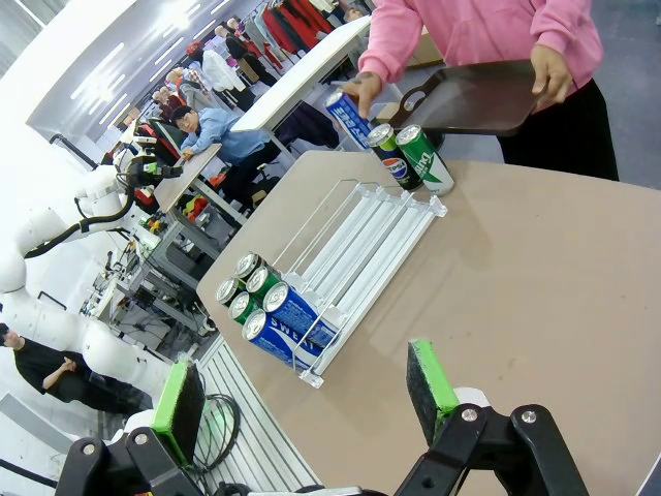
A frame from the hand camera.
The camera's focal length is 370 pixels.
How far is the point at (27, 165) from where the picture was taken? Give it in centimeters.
298.5
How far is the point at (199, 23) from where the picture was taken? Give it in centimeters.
446.7
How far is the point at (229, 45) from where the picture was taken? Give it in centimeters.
476.9
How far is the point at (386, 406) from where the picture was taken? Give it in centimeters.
48.5
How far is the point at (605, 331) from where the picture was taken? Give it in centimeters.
34.5
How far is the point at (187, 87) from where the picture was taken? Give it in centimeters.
518.0
